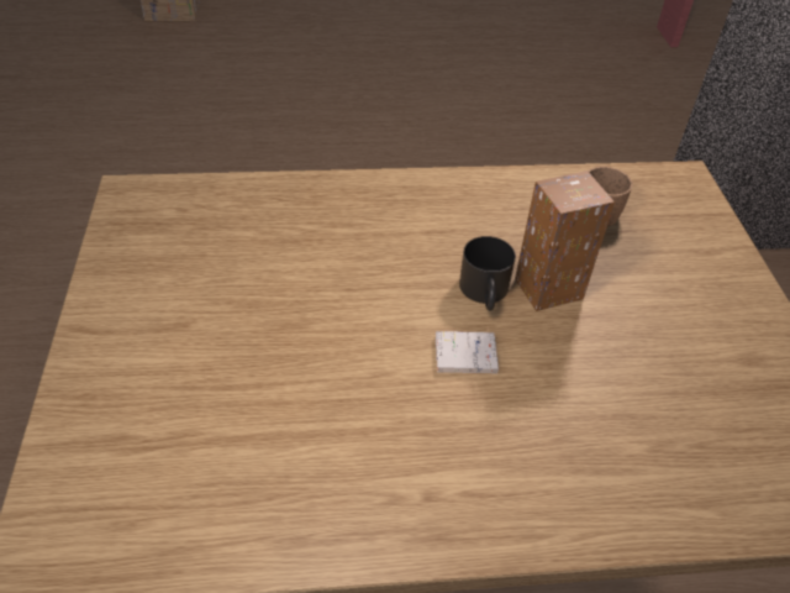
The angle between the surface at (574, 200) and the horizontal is 0°.
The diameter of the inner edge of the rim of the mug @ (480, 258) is 7.1cm.
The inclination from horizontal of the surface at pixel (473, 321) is 0°.
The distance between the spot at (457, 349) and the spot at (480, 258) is 16.9cm.
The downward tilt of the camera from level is 46°.
